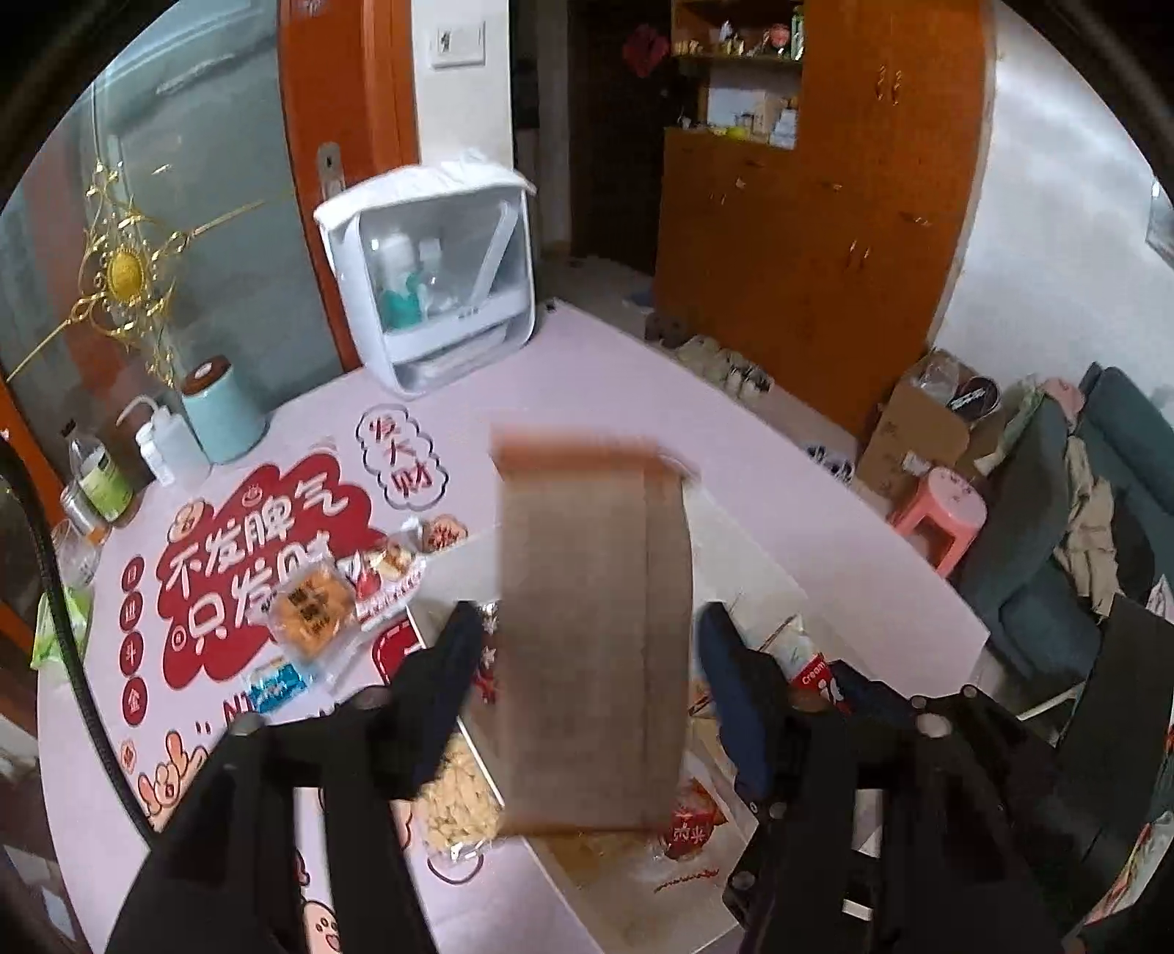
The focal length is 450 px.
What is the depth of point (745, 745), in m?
0.07
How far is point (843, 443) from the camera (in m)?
1.68
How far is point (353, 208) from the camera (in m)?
0.39
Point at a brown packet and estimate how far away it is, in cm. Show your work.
Pixel: (596, 558)
Endpoints: (497, 636), (690, 635)
Size in the image = sqrt((690 - 497)**2 + (636 - 635)**2) = 193 px
Real size ~ 4.9 cm
Distance = focal length * real size / size in the image = 450 * 4.9 / 193 = 11.4 cm
